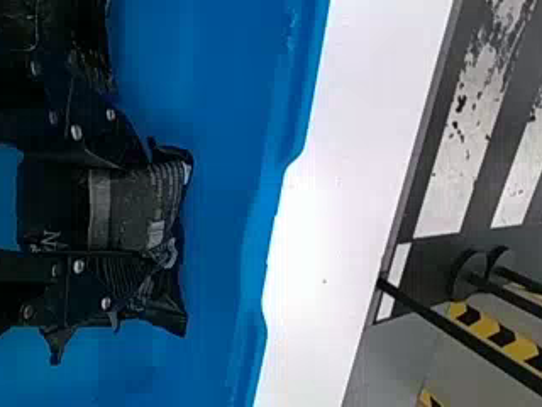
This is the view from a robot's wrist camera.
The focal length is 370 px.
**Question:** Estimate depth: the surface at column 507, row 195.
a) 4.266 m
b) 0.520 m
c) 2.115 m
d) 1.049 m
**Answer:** c

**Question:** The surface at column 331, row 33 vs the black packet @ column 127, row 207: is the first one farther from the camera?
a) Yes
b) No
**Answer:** a

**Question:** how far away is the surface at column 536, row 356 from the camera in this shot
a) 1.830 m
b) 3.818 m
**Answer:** a

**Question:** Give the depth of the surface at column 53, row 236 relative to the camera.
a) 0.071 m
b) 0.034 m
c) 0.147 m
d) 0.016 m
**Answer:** c

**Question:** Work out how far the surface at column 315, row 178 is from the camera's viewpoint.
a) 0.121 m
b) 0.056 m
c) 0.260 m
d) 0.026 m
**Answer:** c

